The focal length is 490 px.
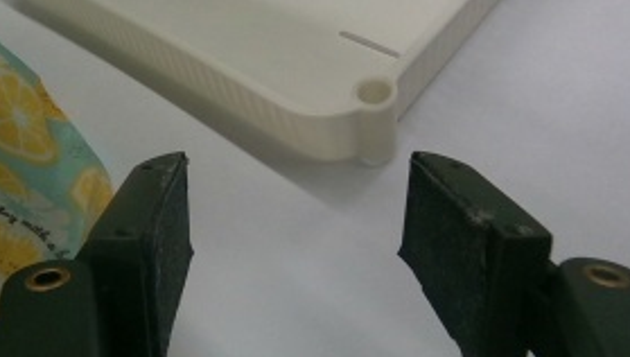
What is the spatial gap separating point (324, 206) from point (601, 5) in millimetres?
162

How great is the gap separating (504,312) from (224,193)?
0.503 feet

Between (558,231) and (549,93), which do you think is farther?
(549,93)

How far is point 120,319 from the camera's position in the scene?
0.238 feet

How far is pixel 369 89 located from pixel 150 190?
115 mm

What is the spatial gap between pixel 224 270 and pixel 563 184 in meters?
0.134

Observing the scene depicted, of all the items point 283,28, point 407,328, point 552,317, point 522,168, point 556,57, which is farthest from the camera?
point 283,28

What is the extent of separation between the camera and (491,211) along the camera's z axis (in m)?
0.082

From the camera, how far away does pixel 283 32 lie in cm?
26.2

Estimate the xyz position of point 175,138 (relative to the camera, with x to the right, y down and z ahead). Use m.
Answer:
(-0.070, -0.020, 0.238)

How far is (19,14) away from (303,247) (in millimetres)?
278

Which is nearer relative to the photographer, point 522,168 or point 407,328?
point 407,328

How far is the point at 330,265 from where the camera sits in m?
0.189

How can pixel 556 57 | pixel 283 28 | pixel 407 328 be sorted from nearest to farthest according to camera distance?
pixel 407 328
pixel 556 57
pixel 283 28

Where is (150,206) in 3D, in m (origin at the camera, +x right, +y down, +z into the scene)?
(-0.028, 0.005, 0.080)

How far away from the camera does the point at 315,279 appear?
18.7cm

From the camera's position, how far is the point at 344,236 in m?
0.195

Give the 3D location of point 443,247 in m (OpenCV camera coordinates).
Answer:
(0.023, 0.012, 0.091)

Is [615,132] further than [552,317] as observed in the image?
Yes

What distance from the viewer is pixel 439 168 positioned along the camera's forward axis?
3.85 inches

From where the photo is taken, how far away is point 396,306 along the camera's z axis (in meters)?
0.177

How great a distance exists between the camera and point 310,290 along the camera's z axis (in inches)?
7.29

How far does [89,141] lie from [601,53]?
9.66 inches
